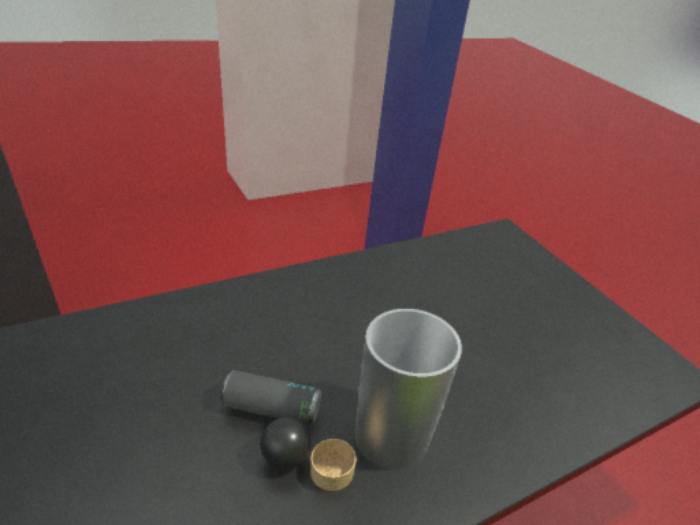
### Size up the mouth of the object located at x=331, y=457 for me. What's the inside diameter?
Approximately 5.6 centimetres.

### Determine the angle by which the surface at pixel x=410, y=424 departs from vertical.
Approximately 1°.

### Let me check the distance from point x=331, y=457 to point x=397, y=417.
Approximately 13.9 centimetres.

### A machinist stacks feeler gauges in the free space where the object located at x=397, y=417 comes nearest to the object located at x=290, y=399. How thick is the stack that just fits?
Approximately 5.8 centimetres.

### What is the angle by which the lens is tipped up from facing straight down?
Approximately 55°.

